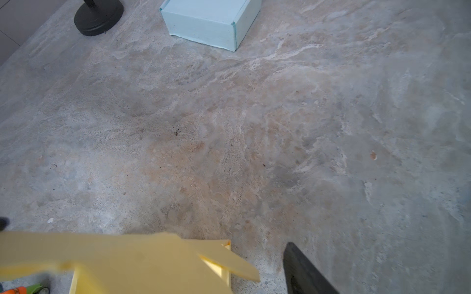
### gripper pushed 0.4 meters where it points... still short of the finished light blue paper box at x=213, y=22?
No

### Tell me how to nudge the arm so it's aiming right at the finished light blue paper box at x=213, y=22. In m, please.
left: 0.018; up: 0.150

